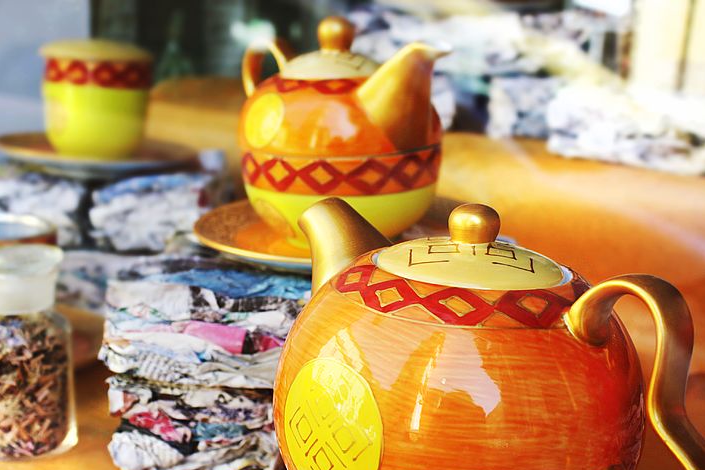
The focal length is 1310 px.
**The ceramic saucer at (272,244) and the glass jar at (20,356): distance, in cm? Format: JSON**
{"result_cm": 14.6}

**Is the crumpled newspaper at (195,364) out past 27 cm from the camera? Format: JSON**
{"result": true}

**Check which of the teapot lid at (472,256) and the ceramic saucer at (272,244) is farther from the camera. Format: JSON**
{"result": "ceramic saucer"}

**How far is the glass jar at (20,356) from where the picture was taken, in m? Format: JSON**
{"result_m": 0.692}

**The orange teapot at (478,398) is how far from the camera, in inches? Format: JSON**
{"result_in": 20.3}

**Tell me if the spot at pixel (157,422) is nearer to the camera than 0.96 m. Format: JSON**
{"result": true}

